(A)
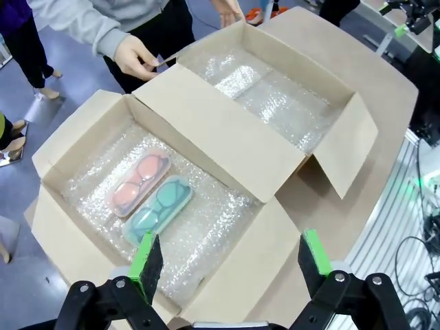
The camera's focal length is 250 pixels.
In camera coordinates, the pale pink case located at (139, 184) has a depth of 50.6 cm.
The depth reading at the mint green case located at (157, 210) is 45.0 cm.
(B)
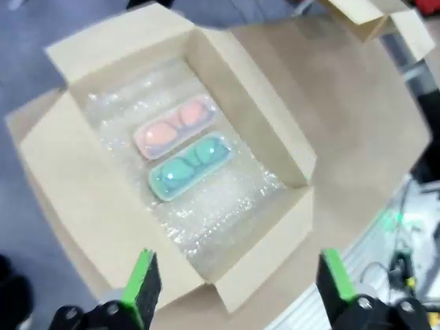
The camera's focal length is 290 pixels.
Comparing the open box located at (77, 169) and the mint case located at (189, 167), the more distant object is the mint case.
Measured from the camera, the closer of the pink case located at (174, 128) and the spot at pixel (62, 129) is the spot at pixel (62, 129).
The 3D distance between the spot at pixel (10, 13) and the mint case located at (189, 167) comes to 172.6 cm.
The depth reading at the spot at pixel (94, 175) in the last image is 37.0 cm.
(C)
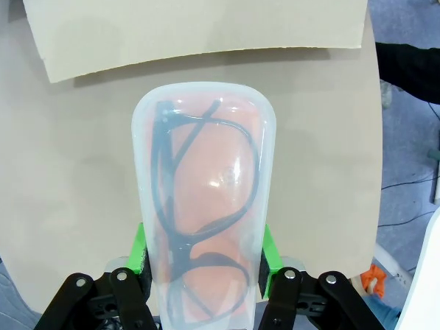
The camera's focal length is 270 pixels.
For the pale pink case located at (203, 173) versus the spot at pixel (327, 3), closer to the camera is the pale pink case located at (203, 173).
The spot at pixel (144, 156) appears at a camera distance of 10.5 cm.
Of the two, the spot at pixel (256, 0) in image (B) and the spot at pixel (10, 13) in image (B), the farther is the spot at pixel (256, 0) in image (B).
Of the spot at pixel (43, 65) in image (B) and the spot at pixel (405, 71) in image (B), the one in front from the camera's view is the spot at pixel (43, 65) in image (B).
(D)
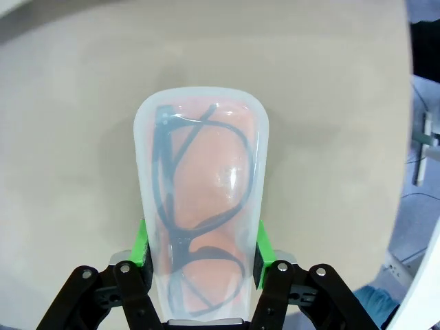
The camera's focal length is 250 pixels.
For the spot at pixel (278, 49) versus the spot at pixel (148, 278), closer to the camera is the spot at pixel (148, 278).
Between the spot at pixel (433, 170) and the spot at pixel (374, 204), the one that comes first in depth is the spot at pixel (374, 204).
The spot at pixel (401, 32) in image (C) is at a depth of 113.8 cm.
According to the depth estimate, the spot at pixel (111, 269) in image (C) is 10.1 cm from the camera.
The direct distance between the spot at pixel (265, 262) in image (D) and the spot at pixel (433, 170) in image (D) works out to 203.8 cm.
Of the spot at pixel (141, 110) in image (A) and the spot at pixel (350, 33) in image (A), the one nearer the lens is the spot at pixel (141, 110) in image (A).
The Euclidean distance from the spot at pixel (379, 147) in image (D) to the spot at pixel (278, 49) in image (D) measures 13.0 cm.
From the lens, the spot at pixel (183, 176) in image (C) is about 10.7 cm away.
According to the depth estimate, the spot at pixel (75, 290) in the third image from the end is 111.8 cm from the camera.
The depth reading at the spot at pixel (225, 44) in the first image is 62.3 cm.
